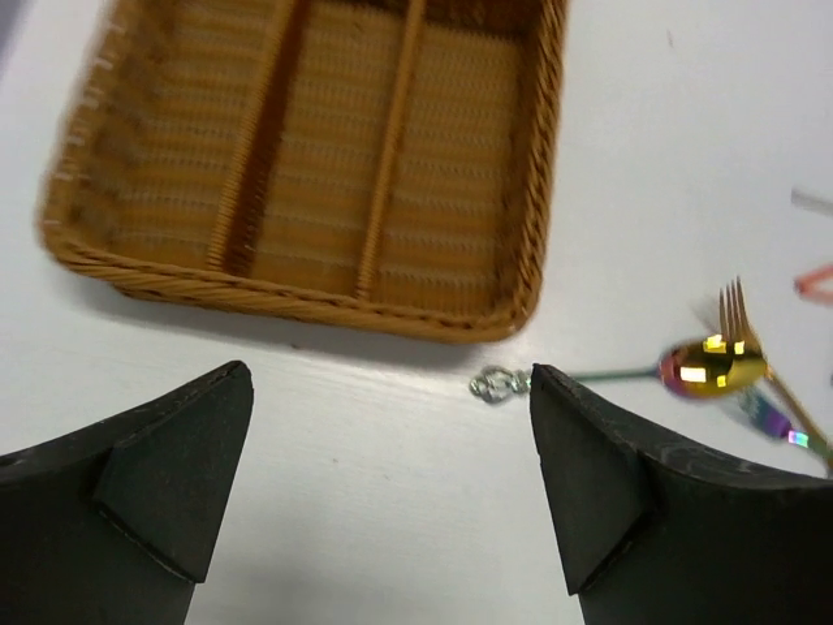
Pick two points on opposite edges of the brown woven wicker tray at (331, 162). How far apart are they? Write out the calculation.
Actual size ≈ 29.3 cm
Opposite edges: (66, 130), (551, 175)
Size in the image = √((551 - 66)² + (175 - 130)²) = 487 px
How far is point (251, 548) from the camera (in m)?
0.315
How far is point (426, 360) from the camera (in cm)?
35.1
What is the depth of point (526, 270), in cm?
30.9
